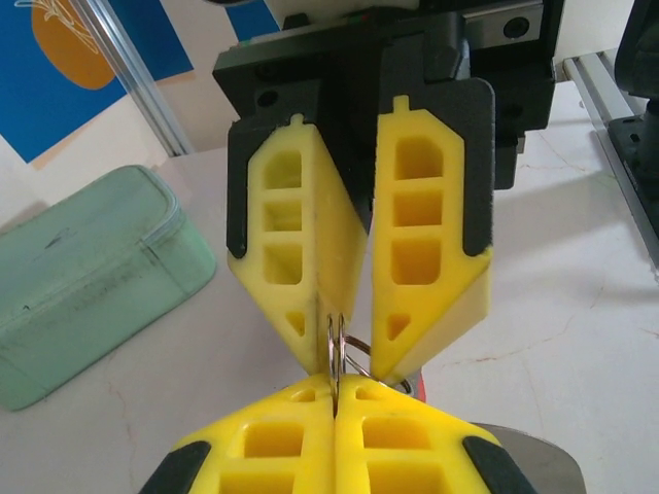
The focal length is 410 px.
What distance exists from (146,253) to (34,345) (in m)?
0.126

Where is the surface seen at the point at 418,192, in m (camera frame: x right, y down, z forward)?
(0.020, -0.012, 0.091)

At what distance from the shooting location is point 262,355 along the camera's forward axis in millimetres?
346

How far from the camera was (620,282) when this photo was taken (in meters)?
0.290

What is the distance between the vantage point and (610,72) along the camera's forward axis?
1.692 ft

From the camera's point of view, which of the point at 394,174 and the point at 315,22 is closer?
the point at 394,174

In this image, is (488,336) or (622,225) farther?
(622,225)

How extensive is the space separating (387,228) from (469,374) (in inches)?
8.69

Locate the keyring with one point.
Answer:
(332, 345)

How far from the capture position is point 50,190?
0.630 meters

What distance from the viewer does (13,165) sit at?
23.01 inches

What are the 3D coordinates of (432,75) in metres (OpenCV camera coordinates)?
(0.024, -0.040, 0.094)

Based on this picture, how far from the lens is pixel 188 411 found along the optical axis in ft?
1.069

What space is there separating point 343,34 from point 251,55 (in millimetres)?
28

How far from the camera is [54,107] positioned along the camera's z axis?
0.643 meters

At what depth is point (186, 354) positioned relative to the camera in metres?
0.375

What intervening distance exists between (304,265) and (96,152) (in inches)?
29.51

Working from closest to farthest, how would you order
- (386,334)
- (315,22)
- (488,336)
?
(386,334), (315,22), (488,336)
